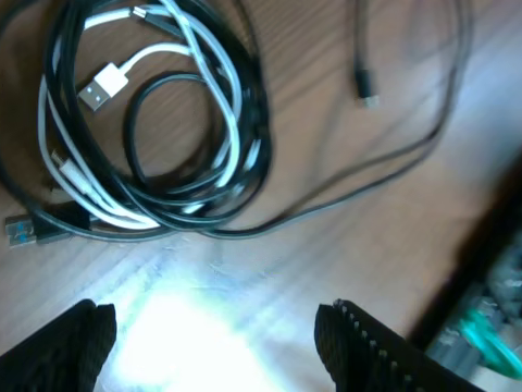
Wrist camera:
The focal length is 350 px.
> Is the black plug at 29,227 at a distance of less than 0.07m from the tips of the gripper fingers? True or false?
False
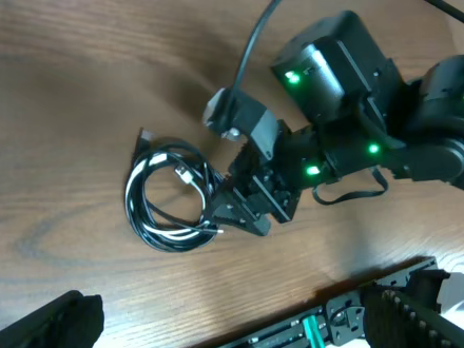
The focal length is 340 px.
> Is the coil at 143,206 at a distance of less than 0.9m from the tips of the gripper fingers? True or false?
True
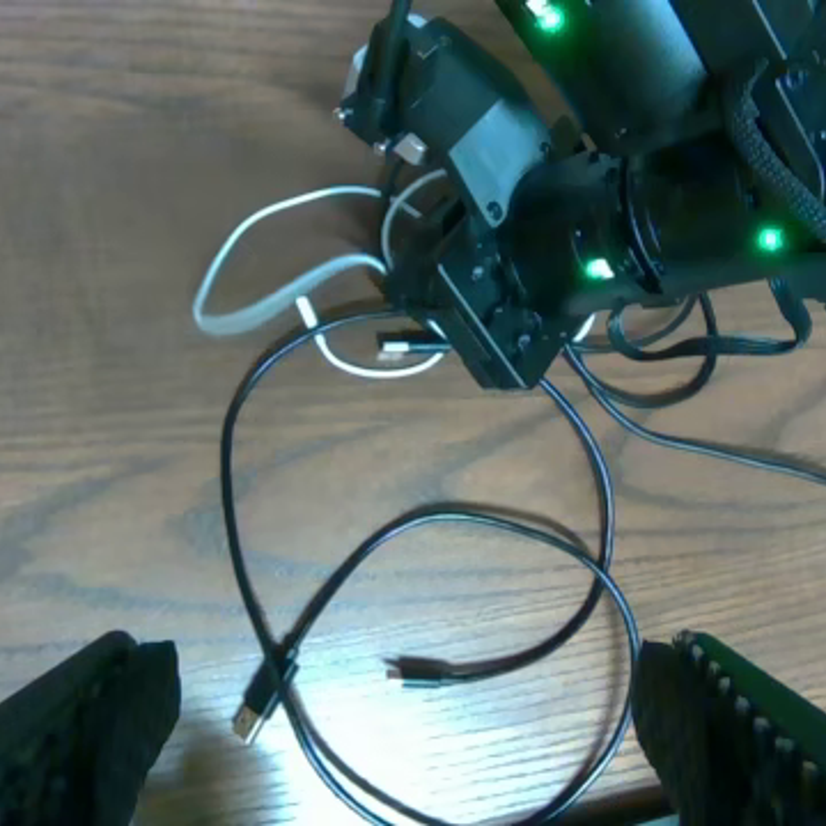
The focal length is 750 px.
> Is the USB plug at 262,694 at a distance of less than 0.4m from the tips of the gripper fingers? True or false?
True
